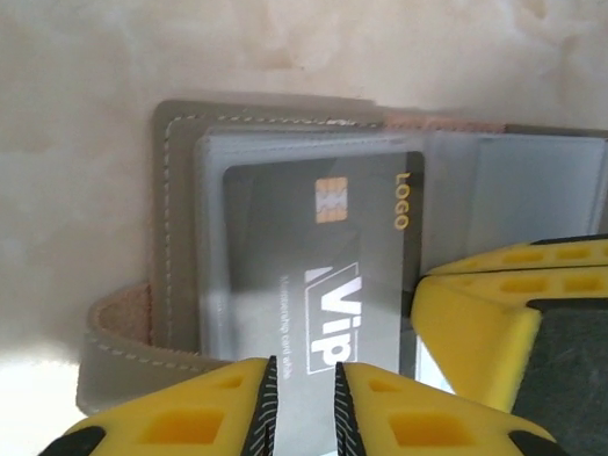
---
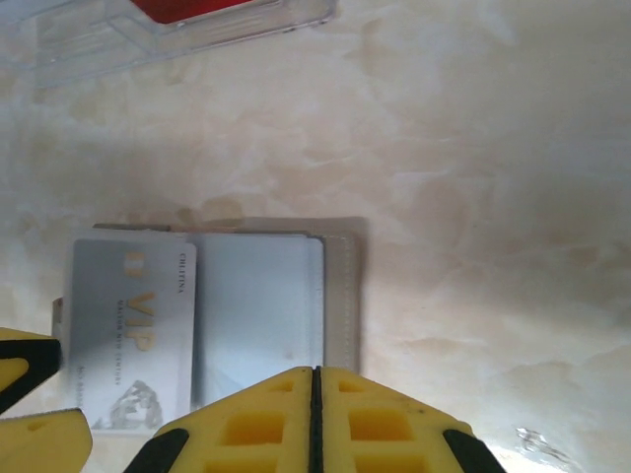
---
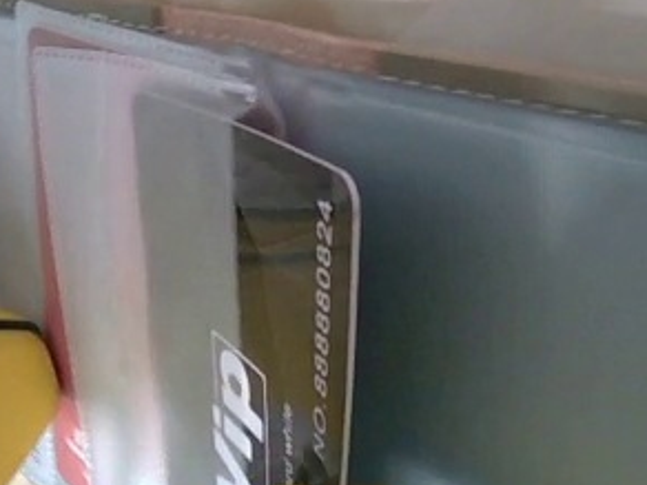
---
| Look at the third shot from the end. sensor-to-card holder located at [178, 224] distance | 10.5 cm. |
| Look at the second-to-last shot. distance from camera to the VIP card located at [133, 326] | 17.7 cm. |
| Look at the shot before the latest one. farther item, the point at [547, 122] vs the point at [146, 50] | The point at [146, 50]. |
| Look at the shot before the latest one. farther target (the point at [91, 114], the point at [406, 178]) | The point at [91, 114]. |
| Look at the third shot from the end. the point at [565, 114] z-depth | 15.2 cm. |
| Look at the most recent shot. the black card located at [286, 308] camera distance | 10.0 cm. |
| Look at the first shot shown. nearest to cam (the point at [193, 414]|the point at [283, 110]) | The point at [193, 414]. |
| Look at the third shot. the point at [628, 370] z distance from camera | 8.4 cm. |
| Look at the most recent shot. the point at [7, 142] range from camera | 14.7 cm. |
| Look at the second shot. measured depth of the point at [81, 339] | 17.6 cm. |
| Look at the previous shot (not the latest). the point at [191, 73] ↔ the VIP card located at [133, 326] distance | 12.6 cm. |
